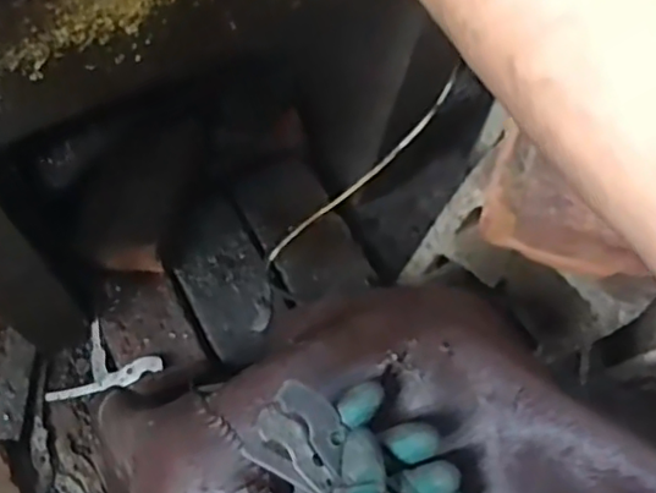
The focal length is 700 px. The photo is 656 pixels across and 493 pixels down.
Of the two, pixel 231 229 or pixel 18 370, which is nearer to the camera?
pixel 18 370

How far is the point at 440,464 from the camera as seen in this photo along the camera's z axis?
1.292 ft

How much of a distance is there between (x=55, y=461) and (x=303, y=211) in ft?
1.556

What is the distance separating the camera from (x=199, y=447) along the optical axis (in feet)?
1.386

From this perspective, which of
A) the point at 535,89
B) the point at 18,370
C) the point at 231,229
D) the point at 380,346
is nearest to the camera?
the point at 535,89

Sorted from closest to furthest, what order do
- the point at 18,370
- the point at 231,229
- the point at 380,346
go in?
the point at 380,346 < the point at 18,370 < the point at 231,229

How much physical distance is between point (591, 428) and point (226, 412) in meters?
0.218

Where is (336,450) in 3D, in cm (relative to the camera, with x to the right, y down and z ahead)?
(0.5, 12.0, 40.3)

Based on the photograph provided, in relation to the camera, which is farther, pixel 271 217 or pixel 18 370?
pixel 271 217

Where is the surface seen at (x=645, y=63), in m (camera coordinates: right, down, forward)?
(0.098, -0.056, 0.242)

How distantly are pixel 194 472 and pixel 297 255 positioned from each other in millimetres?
546

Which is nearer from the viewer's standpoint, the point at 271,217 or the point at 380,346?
the point at 380,346

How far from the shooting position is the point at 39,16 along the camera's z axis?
426 millimetres

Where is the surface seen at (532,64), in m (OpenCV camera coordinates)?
(0.069, -0.062, 0.263)

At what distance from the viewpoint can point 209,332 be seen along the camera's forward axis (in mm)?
895

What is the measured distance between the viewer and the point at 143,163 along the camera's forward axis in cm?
94.1

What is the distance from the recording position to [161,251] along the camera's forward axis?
0.914m

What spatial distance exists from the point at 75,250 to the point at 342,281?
1.152ft

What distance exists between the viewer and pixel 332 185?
992 millimetres

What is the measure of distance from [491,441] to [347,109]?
554 millimetres

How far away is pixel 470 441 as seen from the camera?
0.429 meters

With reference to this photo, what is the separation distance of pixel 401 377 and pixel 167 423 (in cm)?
15.6

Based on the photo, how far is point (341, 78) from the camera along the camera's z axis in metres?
0.881
